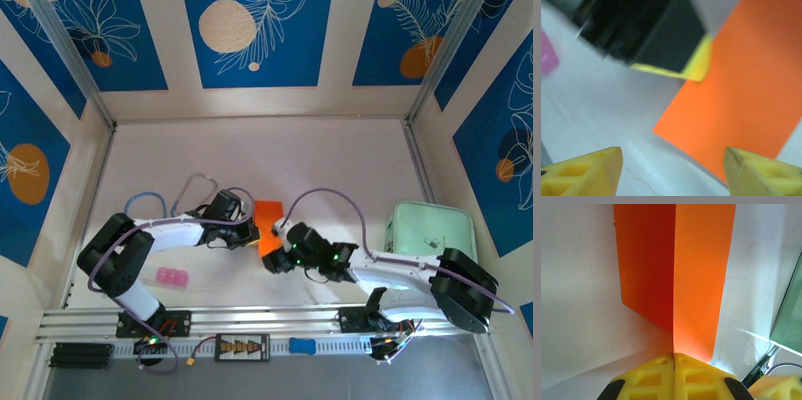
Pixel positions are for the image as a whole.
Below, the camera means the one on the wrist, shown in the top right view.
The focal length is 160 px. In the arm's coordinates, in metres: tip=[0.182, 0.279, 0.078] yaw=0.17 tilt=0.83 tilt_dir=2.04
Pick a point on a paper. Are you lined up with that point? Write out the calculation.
Paper: at (745, 94)
Spot straight below the gripper: (691, 153)
Offset right in the image ≈ 0.050 m
Offset up in the image ≈ 0.050 m
Image right, in the arm's axes = (cos(yaw), sin(yaw)) = (cos(0.17), sin(0.17)) = (0.986, 0.169)
Image up, in the arm's axes = (-sin(yaw), cos(yaw)) = (-0.169, 0.986)
Move = offset right × image right + offset up × image up = 0.050 × (0.986, 0.169) + 0.050 × (-0.169, 0.986) = (0.041, 0.058) m
Target = tip + move = (0.182, 0.279) + (0.041, 0.058) = (0.223, 0.337) m
Length of the move = √(0.041² + 0.058²) = 0.071 m
Lined up (within 0.02 m)? 0.071 ≥ 0.02, so no
